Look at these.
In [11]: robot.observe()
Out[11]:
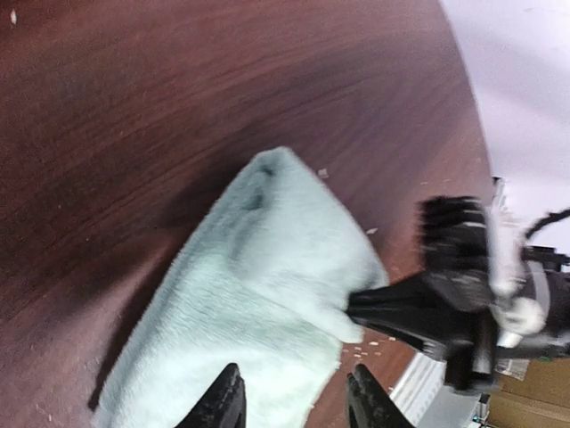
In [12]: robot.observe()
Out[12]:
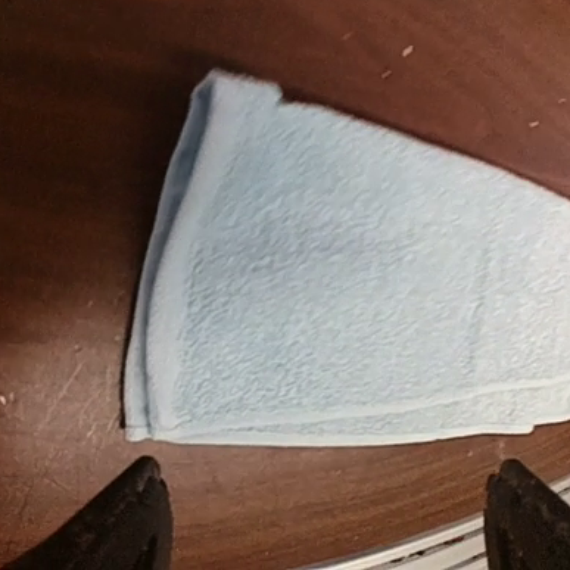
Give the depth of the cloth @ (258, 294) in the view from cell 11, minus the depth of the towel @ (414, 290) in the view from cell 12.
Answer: -10.6 centimeters
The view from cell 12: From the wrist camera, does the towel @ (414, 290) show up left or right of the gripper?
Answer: Right
